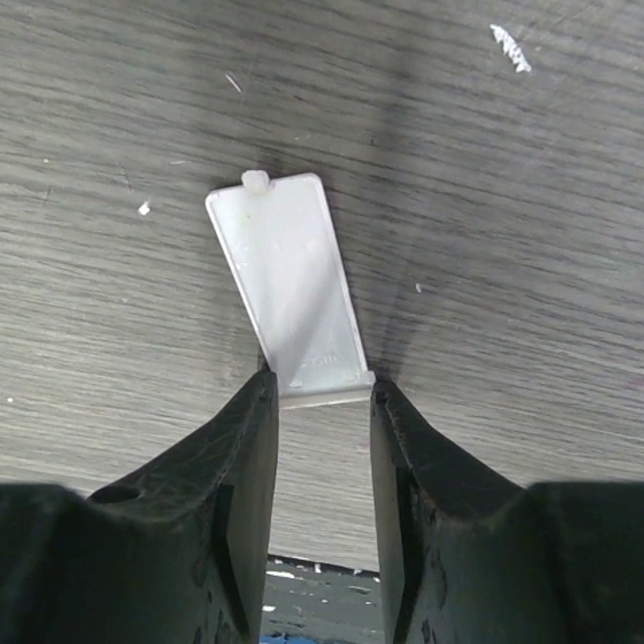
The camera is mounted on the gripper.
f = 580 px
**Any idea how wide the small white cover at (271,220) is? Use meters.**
Approximately 0.024 m

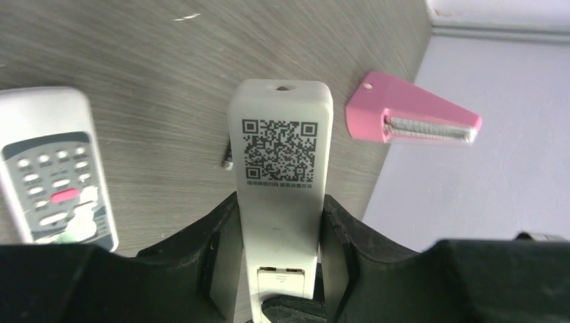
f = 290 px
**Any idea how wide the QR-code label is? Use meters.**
Approximately 0.025 m

